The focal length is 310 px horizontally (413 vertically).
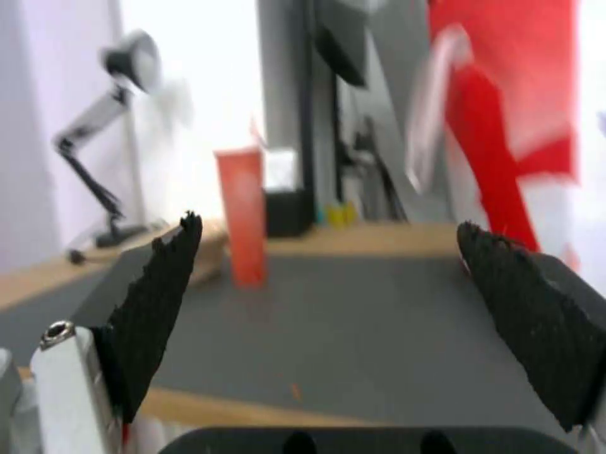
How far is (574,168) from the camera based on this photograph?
0.731 ft

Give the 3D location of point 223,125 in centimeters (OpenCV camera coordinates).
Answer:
(-25.9, -24.3, 98.4)

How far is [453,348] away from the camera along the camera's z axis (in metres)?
0.306

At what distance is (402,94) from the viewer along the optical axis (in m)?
1.891

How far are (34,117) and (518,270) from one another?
1.562m

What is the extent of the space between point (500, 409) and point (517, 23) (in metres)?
0.233

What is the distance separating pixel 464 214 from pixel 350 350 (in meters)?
0.181

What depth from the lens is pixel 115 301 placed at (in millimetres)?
77

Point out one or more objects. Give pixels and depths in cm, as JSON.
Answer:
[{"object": "upright red drink cup", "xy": [243, 213], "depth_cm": 49.2}, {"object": "takeout bag", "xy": [504, 115], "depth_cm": 26.8}]

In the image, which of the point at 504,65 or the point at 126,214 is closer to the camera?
the point at 504,65

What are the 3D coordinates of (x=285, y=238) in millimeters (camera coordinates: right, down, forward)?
(-47, 24, 792)

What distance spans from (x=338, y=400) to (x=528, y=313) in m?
0.202

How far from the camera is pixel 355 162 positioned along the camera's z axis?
2.028m

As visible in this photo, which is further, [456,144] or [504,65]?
[456,144]

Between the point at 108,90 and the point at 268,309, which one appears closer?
the point at 268,309

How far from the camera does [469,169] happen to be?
1.076ft

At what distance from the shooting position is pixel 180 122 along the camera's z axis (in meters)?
1.034

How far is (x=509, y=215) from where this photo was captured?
27.5 centimetres
